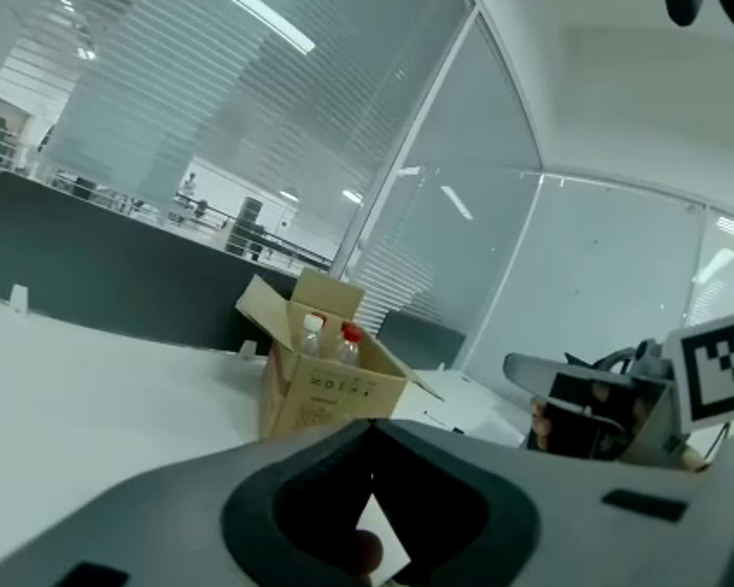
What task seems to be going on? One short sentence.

Bottles seem to be being packed into or taken out of a cardboard box with grippers.

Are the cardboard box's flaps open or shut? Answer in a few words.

They are open.

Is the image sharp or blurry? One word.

Blurry

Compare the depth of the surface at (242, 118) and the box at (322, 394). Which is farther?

the surface at (242, 118)

